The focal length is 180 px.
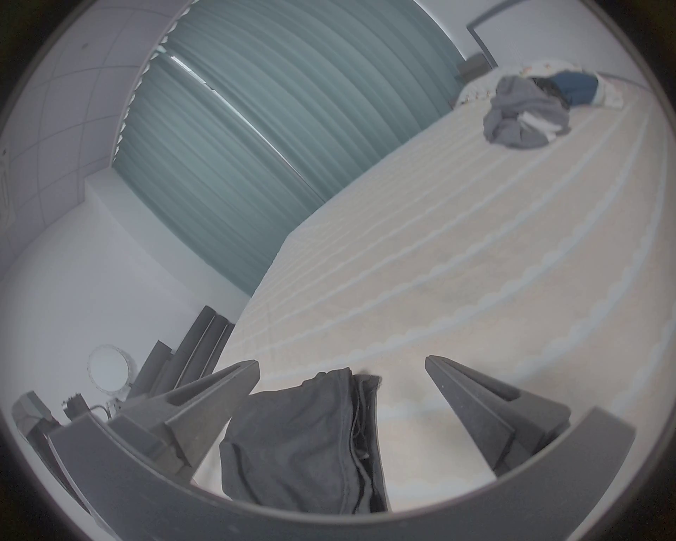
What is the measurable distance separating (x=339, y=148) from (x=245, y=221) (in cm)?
112.5

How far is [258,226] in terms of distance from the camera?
5.617 feet

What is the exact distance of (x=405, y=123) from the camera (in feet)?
3.599

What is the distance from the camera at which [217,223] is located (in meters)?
1.693

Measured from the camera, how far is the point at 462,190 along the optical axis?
0.290 meters

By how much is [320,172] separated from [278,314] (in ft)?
4.210

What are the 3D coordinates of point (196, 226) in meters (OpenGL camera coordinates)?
(-1.586, 0.505, -1.714)

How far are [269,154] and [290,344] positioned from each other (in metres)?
1.524

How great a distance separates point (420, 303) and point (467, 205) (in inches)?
7.77

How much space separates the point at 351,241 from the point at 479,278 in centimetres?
33.9

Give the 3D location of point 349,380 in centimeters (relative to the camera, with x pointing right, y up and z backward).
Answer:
(1.2, -11.6, -17.7)

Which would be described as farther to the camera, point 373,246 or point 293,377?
point 373,246

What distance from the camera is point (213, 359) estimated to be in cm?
159.4

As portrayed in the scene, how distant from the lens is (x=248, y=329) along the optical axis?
1.944 ft

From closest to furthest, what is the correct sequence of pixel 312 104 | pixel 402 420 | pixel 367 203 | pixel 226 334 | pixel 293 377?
pixel 402 420 < pixel 293 377 < pixel 367 203 < pixel 312 104 < pixel 226 334

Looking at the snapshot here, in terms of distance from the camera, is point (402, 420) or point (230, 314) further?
point (230, 314)

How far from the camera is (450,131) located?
1.819ft

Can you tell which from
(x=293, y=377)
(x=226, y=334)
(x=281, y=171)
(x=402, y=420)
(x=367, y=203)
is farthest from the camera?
(x=226, y=334)

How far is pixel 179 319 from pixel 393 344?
243.1 cm

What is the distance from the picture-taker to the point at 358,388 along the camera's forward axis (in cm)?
17.5

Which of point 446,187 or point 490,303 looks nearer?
point 490,303

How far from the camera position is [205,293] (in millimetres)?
1843

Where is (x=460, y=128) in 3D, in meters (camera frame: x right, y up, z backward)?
(0.475, 0.550, -0.508)
